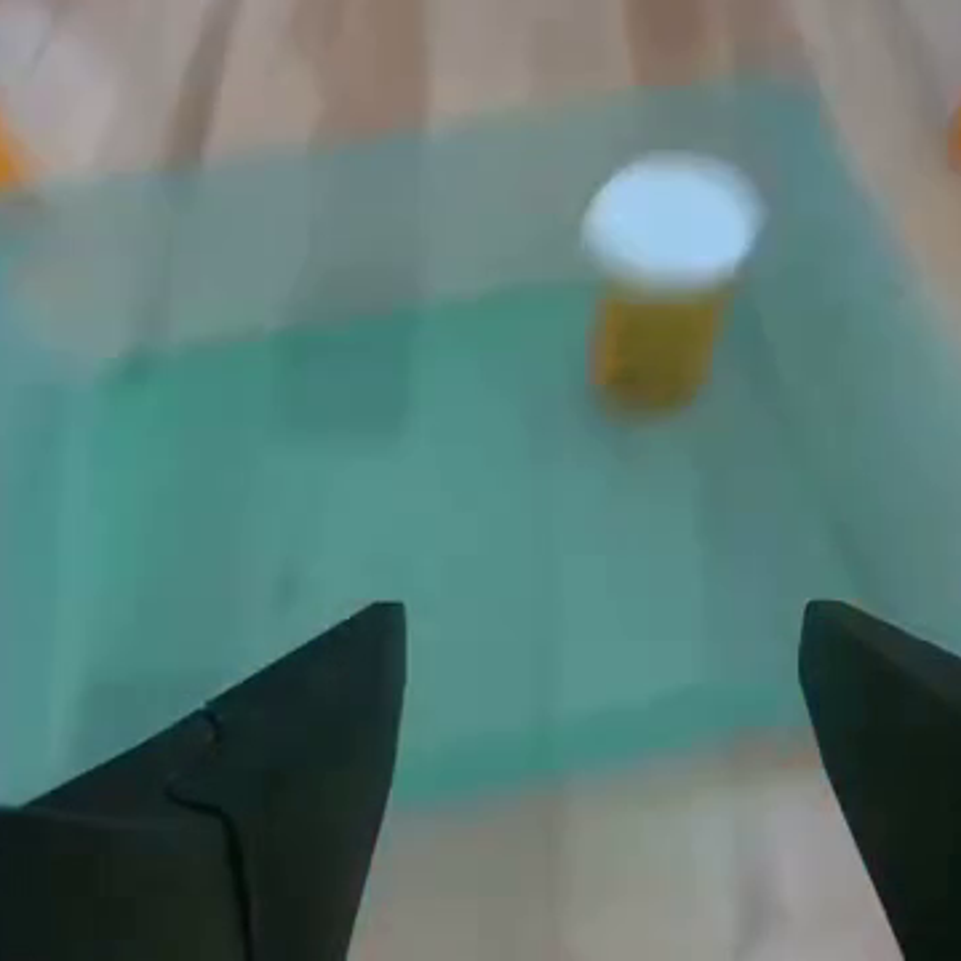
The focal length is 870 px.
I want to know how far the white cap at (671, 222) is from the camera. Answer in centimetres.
23.3 cm

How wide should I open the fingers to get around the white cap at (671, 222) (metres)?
0.047 m

